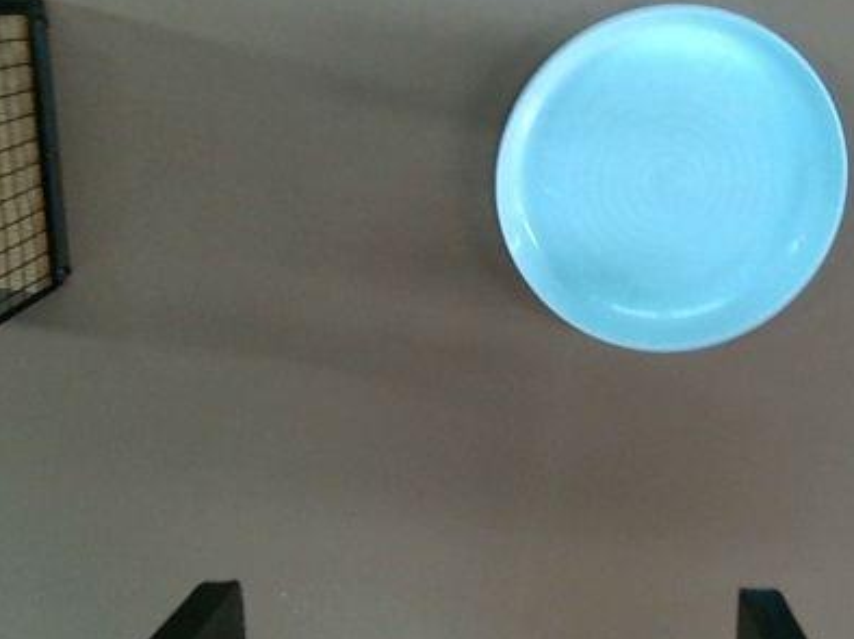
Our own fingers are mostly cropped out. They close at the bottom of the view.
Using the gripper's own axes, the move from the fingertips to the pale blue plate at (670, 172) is 77 mm to the right, 97 mm up and 303 mm forward.
